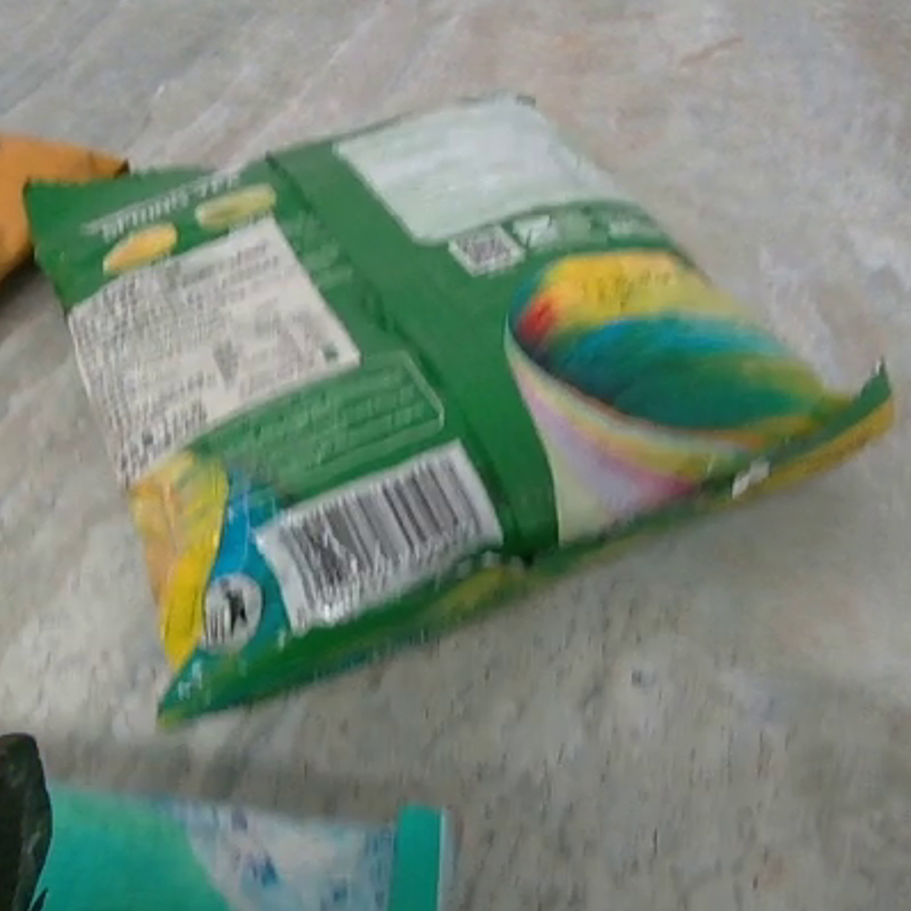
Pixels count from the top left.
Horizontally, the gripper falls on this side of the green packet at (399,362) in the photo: right
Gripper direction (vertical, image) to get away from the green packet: down.
